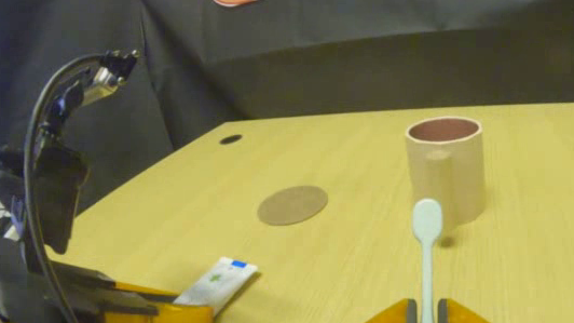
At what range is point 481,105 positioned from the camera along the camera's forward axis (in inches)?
23.97

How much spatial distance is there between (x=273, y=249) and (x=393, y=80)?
48.7 centimetres

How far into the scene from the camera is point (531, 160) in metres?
0.378

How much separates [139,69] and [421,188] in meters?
0.889

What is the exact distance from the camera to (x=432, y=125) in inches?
13.41

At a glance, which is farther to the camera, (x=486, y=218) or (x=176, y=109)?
(x=176, y=109)

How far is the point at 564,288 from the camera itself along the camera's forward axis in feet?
0.622

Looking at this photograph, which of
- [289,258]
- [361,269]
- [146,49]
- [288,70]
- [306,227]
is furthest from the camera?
[146,49]

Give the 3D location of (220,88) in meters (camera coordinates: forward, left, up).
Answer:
(0.908, 0.191, 0.214)

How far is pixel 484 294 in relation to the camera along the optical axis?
225 millimetres

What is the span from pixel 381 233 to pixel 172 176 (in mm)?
492

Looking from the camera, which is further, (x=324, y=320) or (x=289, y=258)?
(x=289, y=258)

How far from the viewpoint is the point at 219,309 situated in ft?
0.971

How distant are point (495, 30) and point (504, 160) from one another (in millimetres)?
318

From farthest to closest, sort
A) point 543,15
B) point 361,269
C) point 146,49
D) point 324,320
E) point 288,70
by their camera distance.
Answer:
point 146,49 → point 288,70 → point 543,15 → point 361,269 → point 324,320

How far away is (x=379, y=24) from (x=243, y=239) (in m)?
0.527

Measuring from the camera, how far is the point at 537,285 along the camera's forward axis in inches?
8.13

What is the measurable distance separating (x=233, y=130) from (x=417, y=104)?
1.518ft

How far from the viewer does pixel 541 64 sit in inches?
19.66

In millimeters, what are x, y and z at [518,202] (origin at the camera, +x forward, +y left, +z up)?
(312, -248, -55)

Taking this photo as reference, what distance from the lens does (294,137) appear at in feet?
2.303

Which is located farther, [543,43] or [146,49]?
[146,49]

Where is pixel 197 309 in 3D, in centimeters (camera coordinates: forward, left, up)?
(26.6, 8.9, -13.7)
